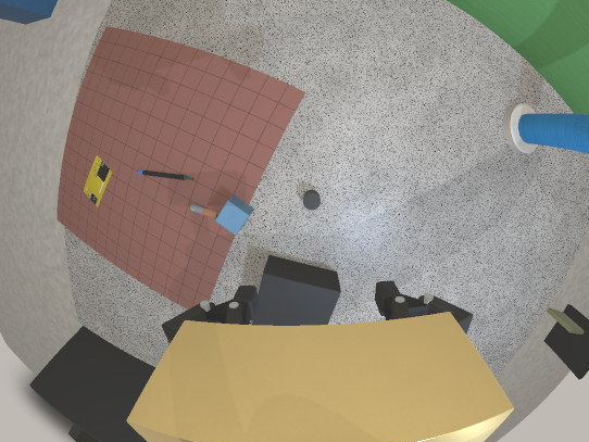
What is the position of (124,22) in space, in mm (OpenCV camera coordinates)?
(-319, -358, 282)

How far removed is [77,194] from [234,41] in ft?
1.376

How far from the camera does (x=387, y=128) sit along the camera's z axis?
32.4cm

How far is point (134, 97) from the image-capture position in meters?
0.324

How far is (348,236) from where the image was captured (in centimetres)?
37.5

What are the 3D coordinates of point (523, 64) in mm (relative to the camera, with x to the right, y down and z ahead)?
(414, -294, 257)

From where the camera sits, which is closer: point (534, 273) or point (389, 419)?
point (389, 419)

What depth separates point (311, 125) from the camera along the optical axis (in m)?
0.331

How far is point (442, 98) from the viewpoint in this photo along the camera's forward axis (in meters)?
0.302

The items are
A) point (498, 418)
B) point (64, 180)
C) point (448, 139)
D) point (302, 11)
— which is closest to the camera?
point (498, 418)

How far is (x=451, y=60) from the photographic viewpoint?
280 millimetres

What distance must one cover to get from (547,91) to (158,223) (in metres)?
0.779

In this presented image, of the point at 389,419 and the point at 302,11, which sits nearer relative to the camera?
the point at 389,419

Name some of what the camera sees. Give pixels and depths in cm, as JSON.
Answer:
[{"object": "card", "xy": [97, 180], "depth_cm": 36.9}, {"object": "box", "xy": [296, 293], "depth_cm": 34.0}, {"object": "cube", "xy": [234, 214], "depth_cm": 33.5}, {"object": "pen", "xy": [164, 175], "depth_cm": 35.3}, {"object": "cap", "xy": [311, 200], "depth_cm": 33.7}, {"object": "battery", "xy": [203, 211], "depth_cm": 36.4}]

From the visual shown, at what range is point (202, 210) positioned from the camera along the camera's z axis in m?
0.364

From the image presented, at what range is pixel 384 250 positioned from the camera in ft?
1.243

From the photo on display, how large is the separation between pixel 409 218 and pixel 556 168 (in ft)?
1.255

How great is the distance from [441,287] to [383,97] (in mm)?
343
